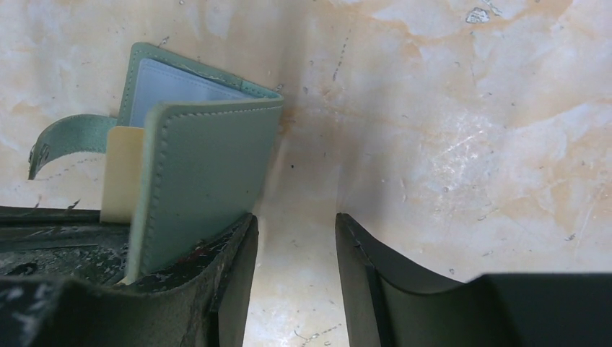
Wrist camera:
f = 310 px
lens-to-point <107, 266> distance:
99 mm
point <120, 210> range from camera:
106 mm
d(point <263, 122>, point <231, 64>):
41 mm
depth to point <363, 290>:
91 mm
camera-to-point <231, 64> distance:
145 mm
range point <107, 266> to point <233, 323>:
44 mm
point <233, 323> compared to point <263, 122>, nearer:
Point <233, 323>
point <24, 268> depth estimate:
88 mm
